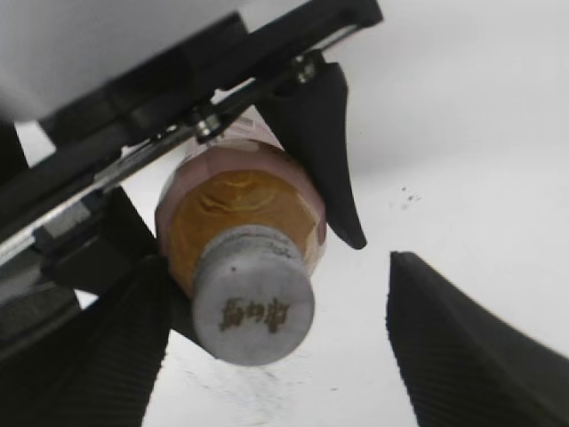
(1) Am I, at my fingertips, closer than 4.3 cm to the grey-white cap near 253,306?
Solution: Yes.
